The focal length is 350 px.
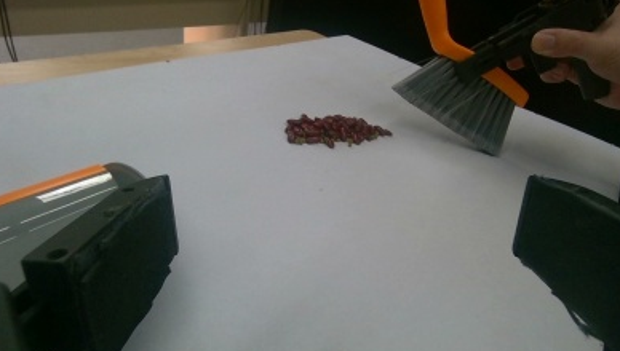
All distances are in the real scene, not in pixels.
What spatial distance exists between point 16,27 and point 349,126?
1.383 meters

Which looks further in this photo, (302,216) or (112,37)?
(112,37)

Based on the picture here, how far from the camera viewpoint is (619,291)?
0.067 metres

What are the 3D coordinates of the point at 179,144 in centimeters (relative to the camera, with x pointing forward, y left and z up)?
(30.3, 11.4, 2.7)

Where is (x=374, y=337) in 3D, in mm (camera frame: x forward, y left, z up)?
(191, -36, -90)

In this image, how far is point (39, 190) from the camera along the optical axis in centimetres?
22.2

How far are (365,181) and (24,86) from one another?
0.337 meters

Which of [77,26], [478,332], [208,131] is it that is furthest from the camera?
[77,26]

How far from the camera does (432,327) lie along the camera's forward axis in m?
0.203

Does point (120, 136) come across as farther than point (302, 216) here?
Yes

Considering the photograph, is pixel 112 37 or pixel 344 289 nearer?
pixel 344 289

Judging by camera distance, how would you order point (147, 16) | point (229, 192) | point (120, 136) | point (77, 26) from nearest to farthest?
point (229, 192), point (120, 136), point (77, 26), point (147, 16)

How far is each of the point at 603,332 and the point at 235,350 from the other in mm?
150

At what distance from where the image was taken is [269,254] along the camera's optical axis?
0.224 meters

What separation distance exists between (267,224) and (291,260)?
0.035m

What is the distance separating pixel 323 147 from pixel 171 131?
143 millimetres

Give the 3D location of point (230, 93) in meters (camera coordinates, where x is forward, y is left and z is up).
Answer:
(0.403, 0.092, 0.095)

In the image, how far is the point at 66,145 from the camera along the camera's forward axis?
0.890 feet

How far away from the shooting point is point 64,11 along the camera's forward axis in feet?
4.077

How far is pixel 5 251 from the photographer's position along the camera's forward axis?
186 millimetres

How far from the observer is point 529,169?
1.281ft

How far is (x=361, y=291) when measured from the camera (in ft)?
0.702

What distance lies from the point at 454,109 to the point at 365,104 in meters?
0.113
